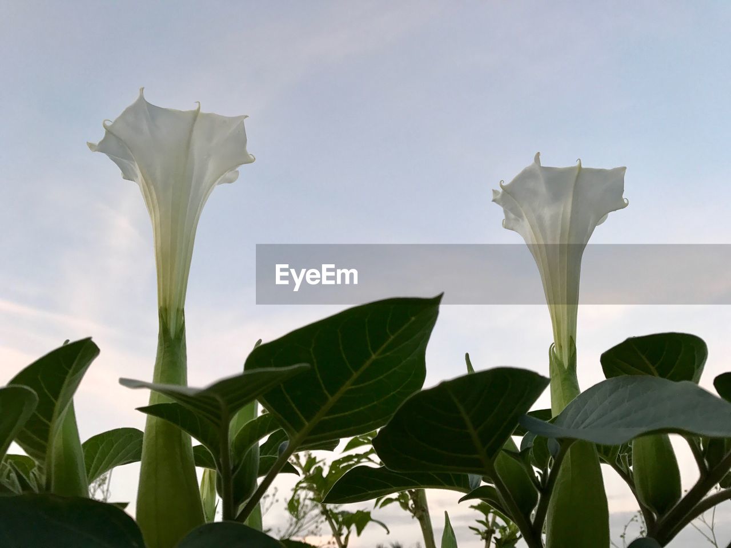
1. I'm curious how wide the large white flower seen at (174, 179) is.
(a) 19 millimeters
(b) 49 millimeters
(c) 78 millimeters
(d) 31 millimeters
(c) 78 millimeters
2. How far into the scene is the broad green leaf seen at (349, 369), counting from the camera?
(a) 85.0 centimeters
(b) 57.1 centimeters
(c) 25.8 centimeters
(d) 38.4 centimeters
(d) 38.4 centimeters
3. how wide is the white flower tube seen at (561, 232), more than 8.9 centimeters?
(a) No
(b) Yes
(a) No
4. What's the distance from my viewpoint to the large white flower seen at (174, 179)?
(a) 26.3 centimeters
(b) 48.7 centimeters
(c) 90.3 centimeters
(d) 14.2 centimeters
(b) 48.7 centimeters
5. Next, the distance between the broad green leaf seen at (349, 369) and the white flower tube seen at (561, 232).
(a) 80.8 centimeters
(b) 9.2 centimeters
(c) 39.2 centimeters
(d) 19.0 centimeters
(d) 19.0 centimeters
